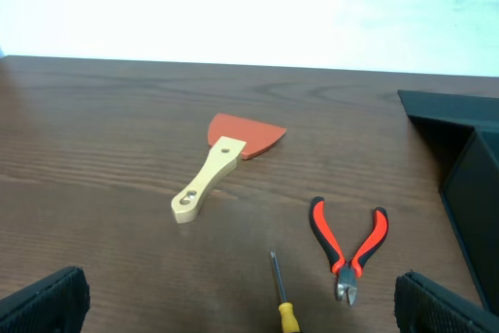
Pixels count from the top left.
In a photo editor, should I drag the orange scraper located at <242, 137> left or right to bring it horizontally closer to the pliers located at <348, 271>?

right

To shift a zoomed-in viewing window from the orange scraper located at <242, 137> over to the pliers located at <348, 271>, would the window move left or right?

right

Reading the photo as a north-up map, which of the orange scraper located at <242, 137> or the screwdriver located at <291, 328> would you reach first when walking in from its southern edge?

the screwdriver

